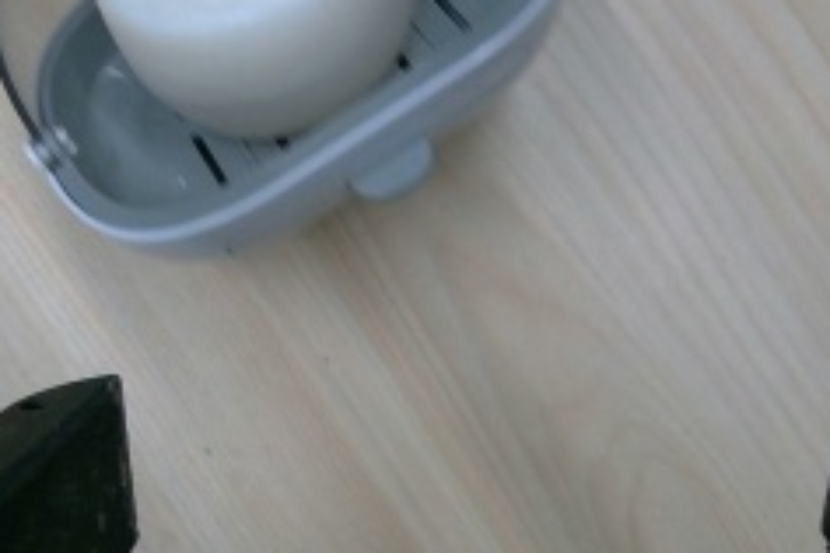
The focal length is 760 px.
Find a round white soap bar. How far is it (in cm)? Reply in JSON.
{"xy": [257, 22], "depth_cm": 14.4}
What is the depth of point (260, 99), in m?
0.154
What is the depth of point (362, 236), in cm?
21.8
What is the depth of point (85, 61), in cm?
18.2
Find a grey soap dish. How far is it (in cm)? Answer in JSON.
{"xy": [152, 190], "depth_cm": 18.1}
